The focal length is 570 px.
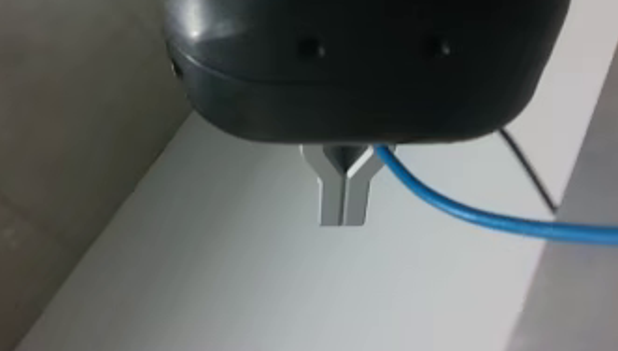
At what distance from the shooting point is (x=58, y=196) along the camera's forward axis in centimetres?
216.9

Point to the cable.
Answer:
(493, 224)

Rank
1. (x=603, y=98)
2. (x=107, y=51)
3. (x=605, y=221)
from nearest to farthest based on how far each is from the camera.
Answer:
(x=605, y=221), (x=603, y=98), (x=107, y=51)

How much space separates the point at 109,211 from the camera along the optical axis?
7.603ft

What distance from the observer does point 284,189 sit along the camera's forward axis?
170.3 cm

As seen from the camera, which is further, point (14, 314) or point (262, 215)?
point (14, 314)

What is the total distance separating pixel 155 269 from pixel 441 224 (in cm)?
100.1

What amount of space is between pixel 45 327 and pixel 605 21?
1953 mm

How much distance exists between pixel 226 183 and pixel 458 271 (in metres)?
1.01

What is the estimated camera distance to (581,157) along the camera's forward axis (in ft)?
0.90

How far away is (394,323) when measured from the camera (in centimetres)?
113.5

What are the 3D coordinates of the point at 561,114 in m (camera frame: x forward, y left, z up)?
(1.195, -0.521, 0.125)

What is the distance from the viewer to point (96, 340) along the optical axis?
1750mm

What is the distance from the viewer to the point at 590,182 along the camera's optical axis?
26.3cm

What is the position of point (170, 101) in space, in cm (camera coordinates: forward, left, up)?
(253.7, 61.7, 32.9)

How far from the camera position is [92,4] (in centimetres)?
229.3

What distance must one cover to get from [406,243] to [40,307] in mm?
1530

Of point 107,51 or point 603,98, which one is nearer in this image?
point 603,98
